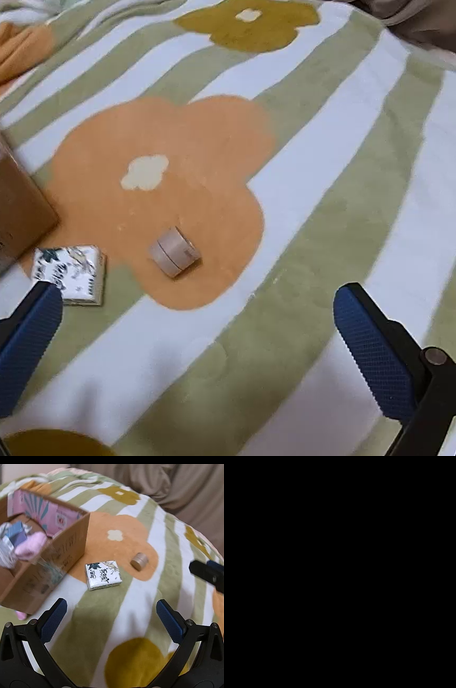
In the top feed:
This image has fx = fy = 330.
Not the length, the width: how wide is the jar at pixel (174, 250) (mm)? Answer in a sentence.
To grasp the jar at pixel (174, 250), the gripper must open about 34 mm.
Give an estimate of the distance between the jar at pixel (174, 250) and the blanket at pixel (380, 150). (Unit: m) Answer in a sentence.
Measured in 3D, the distance from the jar at pixel (174, 250) to the blanket at pixel (380, 150) is 0.248 m.
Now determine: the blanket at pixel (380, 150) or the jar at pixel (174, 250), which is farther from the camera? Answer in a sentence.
Looking at the blanket at pixel (380, 150) and the jar at pixel (174, 250), the one further back is the blanket.
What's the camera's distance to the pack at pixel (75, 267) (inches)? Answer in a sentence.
In this image, the depth of the pack at pixel (75, 267) is roughly 9.8 in.
